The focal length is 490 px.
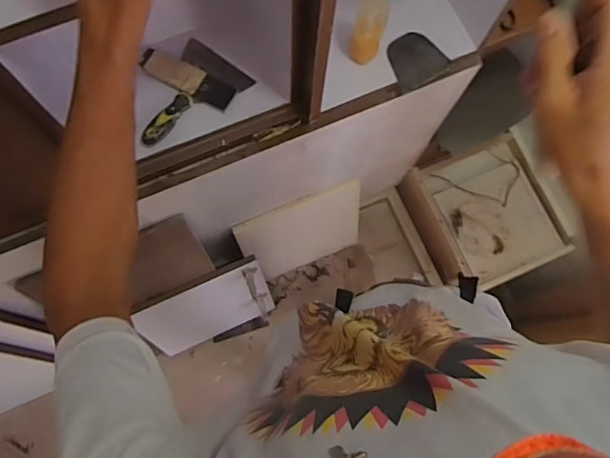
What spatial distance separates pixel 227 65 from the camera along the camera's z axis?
2.818ft

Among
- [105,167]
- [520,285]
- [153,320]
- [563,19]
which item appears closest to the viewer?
[563,19]

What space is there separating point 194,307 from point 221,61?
84.5 cm

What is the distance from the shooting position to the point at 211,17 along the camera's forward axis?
88.7cm

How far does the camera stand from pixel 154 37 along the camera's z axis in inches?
33.59

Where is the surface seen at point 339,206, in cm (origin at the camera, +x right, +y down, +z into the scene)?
(9.3, -5.9, 131.2)

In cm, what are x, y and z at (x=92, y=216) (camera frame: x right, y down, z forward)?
(-16.7, -1.0, 38.3)

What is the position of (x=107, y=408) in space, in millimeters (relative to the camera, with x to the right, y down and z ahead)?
(-126, 114, 309)

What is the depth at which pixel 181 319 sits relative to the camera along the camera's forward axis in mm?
1476

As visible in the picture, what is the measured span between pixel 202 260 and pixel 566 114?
92.1 centimetres

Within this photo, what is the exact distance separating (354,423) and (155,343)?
49.70 inches

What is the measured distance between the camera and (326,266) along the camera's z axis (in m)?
1.566

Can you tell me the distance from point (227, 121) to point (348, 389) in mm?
605

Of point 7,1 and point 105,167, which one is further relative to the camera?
point 7,1

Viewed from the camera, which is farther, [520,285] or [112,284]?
[520,285]

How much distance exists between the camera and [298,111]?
850 millimetres

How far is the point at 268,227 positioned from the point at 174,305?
1.411ft

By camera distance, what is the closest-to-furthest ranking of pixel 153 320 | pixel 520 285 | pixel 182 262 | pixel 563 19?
pixel 563 19 → pixel 182 262 → pixel 153 320 → pixel 520 285

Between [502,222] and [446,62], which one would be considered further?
[502,222]

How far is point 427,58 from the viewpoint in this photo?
0.874m

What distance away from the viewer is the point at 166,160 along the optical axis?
0.822 m

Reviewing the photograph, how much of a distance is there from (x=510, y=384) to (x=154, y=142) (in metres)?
0.691

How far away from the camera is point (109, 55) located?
0.372m
